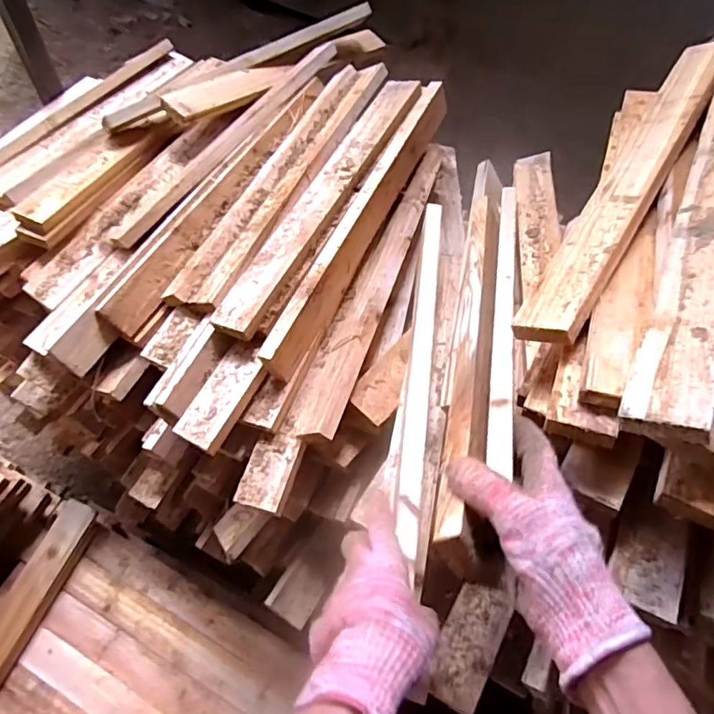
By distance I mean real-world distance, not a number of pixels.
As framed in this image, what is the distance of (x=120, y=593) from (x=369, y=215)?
0.69 meters

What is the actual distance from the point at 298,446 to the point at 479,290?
259 mm

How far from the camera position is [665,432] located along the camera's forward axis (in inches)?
13.93

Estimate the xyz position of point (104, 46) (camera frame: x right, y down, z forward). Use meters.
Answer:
(-0.969, -1.195, 2.014)

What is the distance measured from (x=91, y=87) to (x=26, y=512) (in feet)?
2.50

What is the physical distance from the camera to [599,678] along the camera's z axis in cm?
31.6

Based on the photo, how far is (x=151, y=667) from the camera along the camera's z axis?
32.06 inches

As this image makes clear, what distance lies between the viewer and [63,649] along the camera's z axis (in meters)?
0.82

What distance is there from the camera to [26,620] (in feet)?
2.64

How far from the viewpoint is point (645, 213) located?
53.3 cm

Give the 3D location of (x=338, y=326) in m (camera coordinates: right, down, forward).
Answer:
(-0.024, -0.039, 0.678)

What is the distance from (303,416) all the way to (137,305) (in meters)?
0.26

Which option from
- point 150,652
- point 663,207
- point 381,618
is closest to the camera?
point 381,618

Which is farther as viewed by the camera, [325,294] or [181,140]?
[181,140]

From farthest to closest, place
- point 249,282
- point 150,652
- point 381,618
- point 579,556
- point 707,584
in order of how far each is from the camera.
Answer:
point 150,652 → point 249,282 → point 707,584 → point 381,618 → point 579,556

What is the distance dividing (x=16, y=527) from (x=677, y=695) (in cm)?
89.9

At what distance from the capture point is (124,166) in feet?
2.68

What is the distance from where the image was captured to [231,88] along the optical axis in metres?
0.84

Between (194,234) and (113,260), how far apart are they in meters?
0.13

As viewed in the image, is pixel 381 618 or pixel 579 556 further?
pixel 381 618

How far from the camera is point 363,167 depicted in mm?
721

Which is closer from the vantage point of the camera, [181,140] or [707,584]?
[707,584]

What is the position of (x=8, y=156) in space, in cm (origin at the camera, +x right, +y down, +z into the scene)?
(-56.1, -32.4, 84.8)
